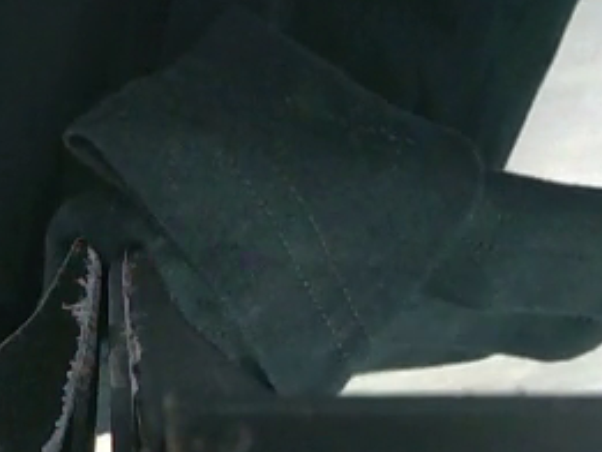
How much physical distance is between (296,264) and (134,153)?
0.122ft

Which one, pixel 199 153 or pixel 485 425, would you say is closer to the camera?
pixel 485 425

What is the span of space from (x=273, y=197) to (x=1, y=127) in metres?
0.095

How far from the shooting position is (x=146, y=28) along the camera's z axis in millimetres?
231

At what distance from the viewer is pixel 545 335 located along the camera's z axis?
24.5 cm

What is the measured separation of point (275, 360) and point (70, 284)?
0.063 metres

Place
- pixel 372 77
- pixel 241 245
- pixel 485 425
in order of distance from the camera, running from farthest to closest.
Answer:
pixel 372 77 → pixel 241 245 → pixel 485 425

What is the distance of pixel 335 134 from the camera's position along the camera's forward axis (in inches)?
7.20

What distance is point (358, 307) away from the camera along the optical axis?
0.179 m

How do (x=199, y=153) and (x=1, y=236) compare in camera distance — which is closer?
(x=199, y=153)

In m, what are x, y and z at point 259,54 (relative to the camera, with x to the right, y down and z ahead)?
(-0.009, -0.037, 0.194)

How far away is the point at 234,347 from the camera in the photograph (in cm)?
17.2

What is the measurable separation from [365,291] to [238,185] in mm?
31

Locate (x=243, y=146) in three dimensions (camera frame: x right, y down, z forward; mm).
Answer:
(-11, -15, 176)

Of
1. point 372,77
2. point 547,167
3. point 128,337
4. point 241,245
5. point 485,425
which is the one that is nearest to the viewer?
point 485,425

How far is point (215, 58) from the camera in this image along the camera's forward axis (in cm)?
19.4

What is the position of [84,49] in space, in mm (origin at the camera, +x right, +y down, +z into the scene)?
(-56, -46, 228)

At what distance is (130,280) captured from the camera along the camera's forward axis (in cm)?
12.1

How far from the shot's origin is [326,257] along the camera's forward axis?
17.4 cm

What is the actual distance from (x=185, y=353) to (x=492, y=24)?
215mm

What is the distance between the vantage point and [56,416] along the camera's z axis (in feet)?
0.255
